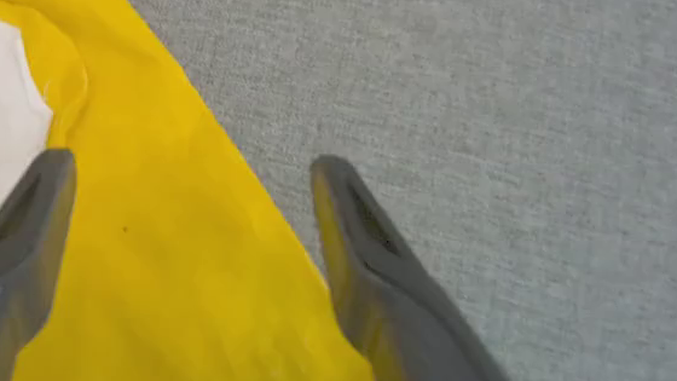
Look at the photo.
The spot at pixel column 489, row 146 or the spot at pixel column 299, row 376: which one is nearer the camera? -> spot at pixel column 299, row 376
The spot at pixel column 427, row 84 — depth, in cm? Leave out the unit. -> 16.7
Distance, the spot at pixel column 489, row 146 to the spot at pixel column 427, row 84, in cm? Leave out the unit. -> 2.2
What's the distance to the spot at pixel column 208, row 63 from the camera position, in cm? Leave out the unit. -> 15.2
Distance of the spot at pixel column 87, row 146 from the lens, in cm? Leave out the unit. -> 13.7
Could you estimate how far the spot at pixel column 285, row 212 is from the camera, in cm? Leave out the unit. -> 15.1
